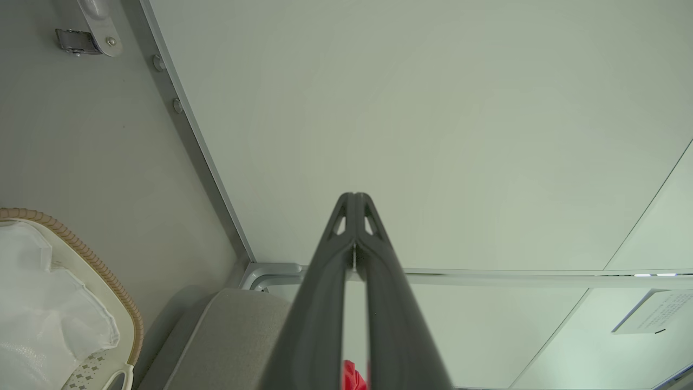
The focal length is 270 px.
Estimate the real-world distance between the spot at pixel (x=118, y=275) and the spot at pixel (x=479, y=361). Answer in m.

Around 1.422 meters.

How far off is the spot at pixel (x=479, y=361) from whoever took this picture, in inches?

Close to 46.9 inches.

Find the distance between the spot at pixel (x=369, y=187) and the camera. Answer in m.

About 0.691 meters from the camera.

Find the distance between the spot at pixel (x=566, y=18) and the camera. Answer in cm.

About 43.1 centimeters from the camera.

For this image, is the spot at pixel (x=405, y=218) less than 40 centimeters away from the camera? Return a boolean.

False

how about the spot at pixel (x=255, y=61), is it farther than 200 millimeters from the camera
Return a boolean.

True

